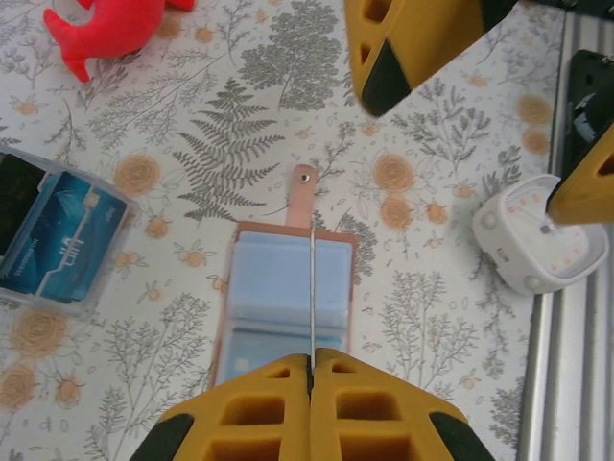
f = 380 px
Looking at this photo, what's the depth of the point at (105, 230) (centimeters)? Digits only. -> 30.6
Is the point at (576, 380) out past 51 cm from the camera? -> No
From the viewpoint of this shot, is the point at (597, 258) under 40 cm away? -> Yes
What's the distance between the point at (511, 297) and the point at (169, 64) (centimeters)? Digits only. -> 39.7
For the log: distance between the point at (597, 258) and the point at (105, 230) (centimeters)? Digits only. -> 40.1
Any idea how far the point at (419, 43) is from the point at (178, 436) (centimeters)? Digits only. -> 12.7
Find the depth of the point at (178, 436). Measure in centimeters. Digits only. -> 5.8
